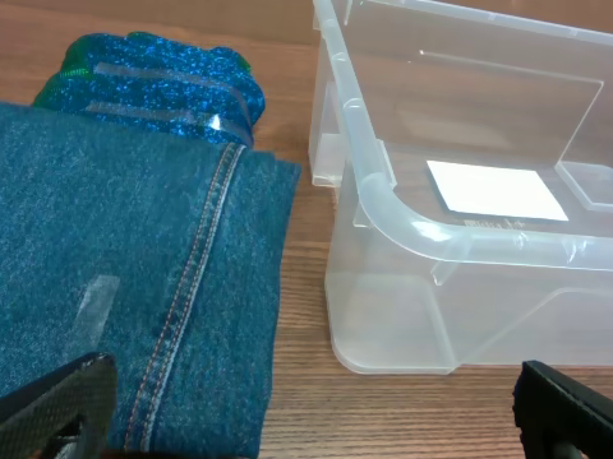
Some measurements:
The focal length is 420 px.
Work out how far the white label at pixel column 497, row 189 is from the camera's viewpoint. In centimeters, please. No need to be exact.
I'd estimate 39 centimeters.
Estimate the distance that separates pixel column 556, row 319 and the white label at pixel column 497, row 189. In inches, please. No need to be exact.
Straight line: 8 inches.
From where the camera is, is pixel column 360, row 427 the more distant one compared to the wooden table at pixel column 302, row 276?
no
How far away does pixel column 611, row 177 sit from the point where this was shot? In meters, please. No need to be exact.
Depth: 0.44 meters.
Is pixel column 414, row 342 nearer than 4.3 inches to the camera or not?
no
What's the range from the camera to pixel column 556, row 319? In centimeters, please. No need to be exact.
Around 21 centimeters.
